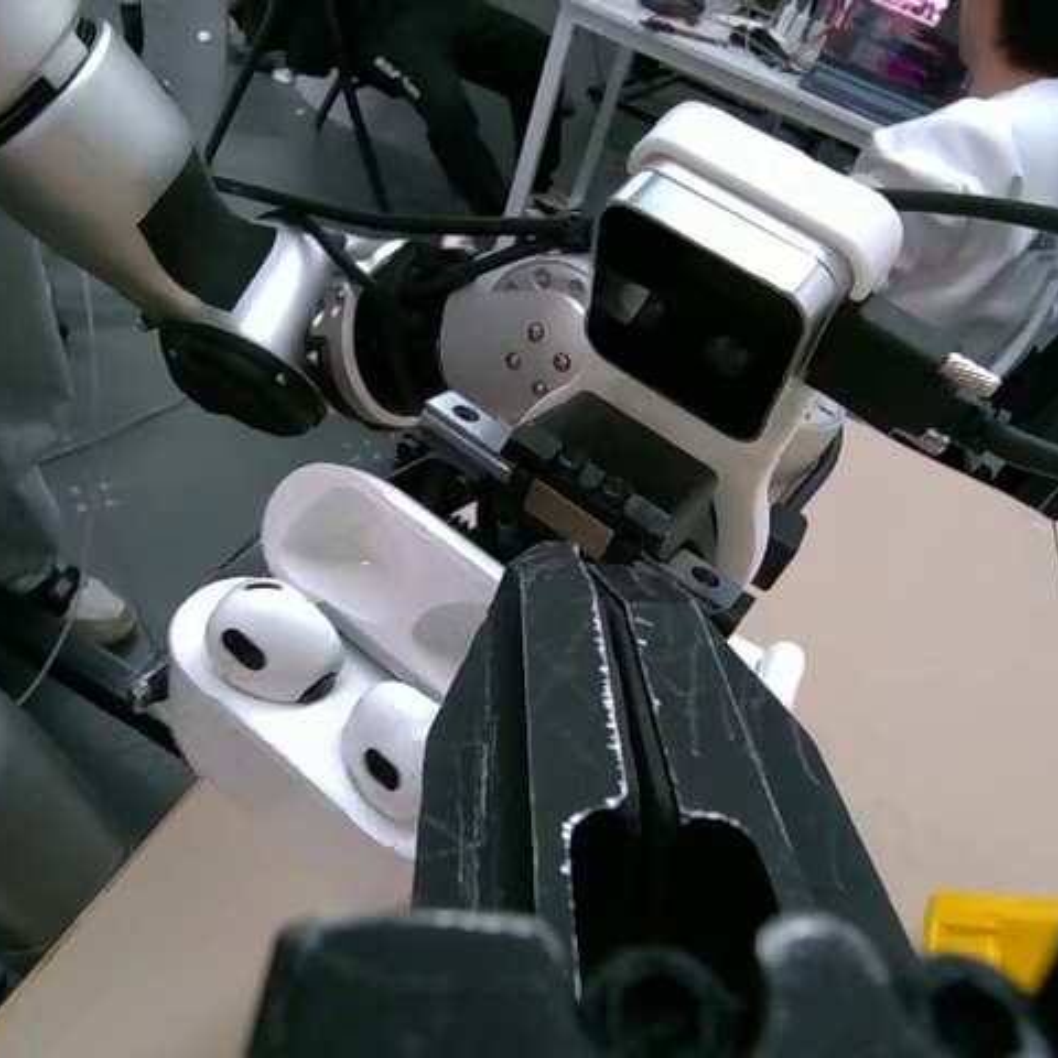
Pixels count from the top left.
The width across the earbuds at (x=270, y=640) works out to 2.1 centimeters.
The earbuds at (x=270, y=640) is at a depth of 12.6 centimeters.
